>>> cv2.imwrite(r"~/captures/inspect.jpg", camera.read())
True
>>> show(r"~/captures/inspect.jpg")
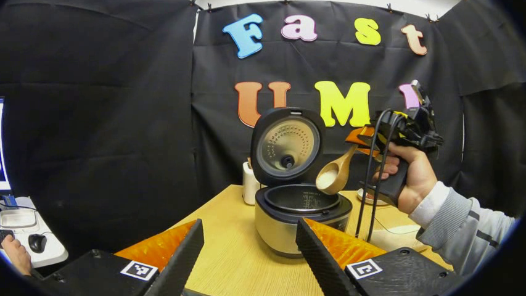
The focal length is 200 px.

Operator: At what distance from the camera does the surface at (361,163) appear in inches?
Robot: ~39.3 in
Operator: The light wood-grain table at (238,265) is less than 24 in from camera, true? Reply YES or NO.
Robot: YES
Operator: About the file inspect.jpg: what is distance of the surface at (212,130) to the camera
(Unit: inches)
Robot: ~42.1 in
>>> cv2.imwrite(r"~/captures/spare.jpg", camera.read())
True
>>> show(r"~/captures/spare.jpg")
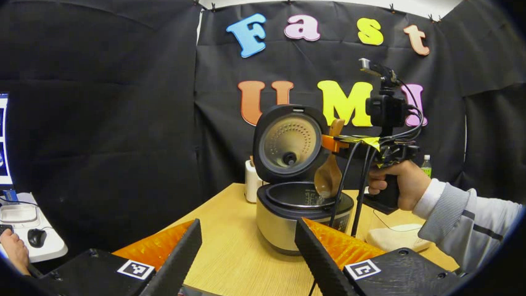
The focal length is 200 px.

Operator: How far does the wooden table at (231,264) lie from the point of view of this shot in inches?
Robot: ~13.8 in
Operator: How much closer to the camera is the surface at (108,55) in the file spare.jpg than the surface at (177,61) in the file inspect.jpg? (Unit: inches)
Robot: 15.0 in
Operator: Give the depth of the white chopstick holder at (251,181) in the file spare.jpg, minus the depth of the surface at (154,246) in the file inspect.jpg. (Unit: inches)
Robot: 25.7 in
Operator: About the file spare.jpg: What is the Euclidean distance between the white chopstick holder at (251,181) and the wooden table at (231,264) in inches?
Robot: ~16.6 in
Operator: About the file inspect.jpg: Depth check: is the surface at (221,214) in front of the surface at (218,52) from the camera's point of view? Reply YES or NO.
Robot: YES
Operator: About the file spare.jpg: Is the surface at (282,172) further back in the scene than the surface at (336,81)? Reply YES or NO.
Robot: NO
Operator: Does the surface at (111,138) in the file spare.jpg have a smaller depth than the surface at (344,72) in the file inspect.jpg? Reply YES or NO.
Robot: YES
